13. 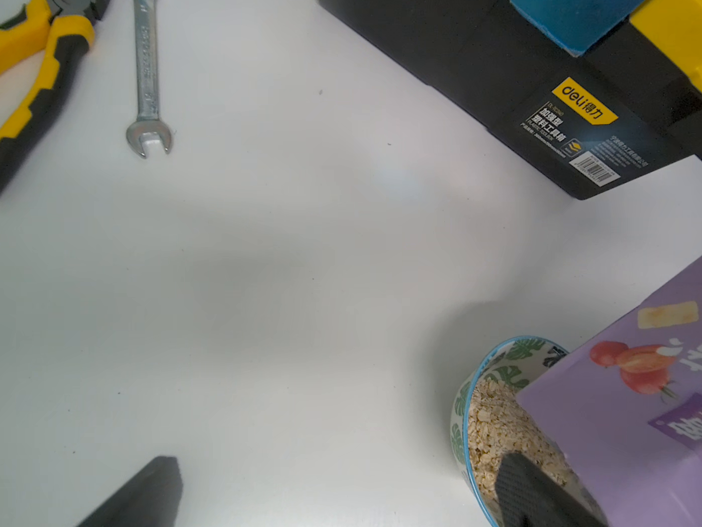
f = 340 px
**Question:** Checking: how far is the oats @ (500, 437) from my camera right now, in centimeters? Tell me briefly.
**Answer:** From the lens, the oats @ (500, 437) are about 23.2 centimetres away.

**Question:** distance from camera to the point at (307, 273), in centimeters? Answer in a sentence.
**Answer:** Along the camera's viewing axis, the point at (307, 273) is 24.2 centimetres out.

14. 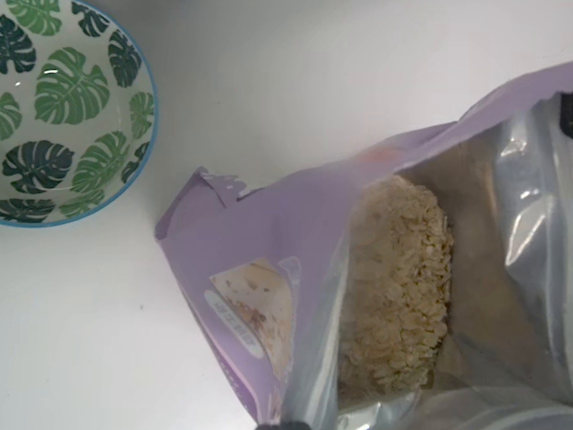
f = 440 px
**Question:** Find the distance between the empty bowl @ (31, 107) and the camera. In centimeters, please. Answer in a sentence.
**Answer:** The distance from the camera to the empty bowl @ (31, 107) is 27.1 centimetres.

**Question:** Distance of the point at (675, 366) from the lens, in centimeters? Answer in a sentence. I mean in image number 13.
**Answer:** In camera coordinates, the point at (675, 366) has a depth of 17.0 centimetres.

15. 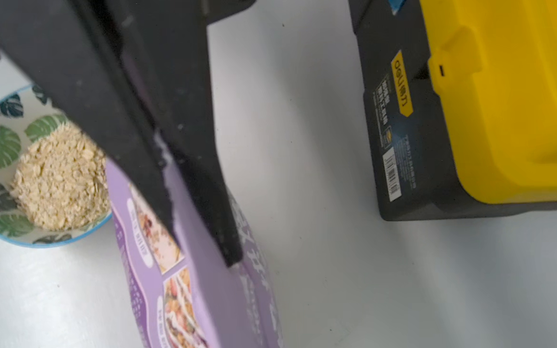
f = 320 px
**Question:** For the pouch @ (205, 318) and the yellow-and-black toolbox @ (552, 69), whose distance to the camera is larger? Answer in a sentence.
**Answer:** Measured from the camera, the farther of the pouch @ (205, 318) and the yellow-and-black toolbox @ (552, 69) is the yellow-and-black toolbox.

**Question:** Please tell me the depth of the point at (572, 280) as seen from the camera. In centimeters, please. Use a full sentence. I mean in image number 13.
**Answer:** The distance between the camera and the point at (572, 280) comes out to 34.0 centimetres.

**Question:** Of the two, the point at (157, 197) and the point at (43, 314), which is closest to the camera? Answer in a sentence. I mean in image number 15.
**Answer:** Of the two, the point at (157, 197) and the point at (43, 314), the one nearest the camera is the point at (157, 197).

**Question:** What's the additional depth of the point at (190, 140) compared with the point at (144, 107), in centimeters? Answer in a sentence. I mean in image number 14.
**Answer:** Along the optical axis, the point at (190, 140) is offset behind the point at (144, 107) by 4.9 centimetres.

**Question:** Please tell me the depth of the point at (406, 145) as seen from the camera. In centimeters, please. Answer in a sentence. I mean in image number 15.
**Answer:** Seen from the camera, the point at (406, 145) lies at a depth of 26.8 centimetres.

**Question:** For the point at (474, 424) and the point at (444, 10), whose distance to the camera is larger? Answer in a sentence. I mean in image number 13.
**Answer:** Comparing the point at (444, 10) and the point at (474, 424), the more distant object is the point at (444, 10).

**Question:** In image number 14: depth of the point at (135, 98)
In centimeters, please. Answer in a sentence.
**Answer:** Measured from the camera, the point at (135, 98) is 26.3 centimetres away.

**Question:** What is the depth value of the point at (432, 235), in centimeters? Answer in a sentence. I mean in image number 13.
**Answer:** In camera coordinates, the point at (432, 235) has a depth of 29.1 centimetres.

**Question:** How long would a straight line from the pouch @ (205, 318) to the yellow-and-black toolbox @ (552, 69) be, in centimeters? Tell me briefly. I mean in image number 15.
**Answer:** The pouch @ (205, 318) and the yellow-and-black toolbox @ (552, 69) are 18.6 centimetres apart.

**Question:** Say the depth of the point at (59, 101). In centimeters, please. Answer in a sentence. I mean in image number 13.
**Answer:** The range from the camera to the point at (59, 101) is 20.2 centimetres.

